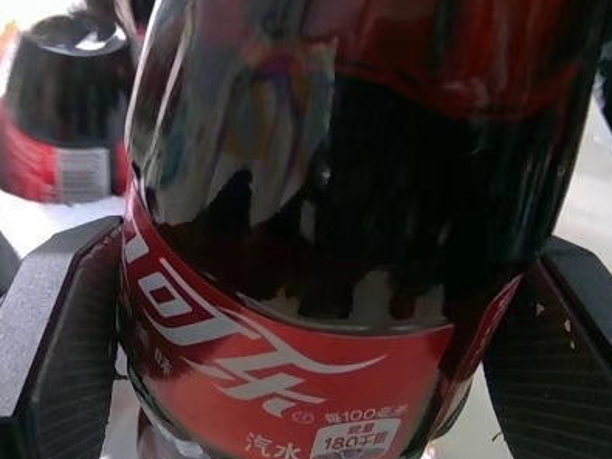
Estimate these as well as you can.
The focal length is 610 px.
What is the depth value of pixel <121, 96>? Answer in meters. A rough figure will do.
About 0.18 m.
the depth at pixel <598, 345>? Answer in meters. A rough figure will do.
About 0.07 m.
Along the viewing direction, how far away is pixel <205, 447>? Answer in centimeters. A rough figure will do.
About 8 cm.
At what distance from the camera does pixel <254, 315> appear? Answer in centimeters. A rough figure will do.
About 7 cm.
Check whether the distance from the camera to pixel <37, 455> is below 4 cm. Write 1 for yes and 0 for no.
0
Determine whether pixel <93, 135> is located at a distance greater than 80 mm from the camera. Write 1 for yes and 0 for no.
1
